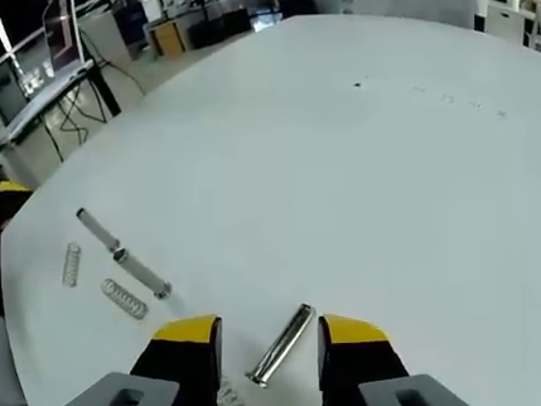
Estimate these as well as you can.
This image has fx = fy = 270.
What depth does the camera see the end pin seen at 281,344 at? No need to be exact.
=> 15 cm
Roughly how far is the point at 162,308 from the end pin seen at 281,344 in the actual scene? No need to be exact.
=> 10 cm
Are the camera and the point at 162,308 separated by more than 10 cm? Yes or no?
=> yes
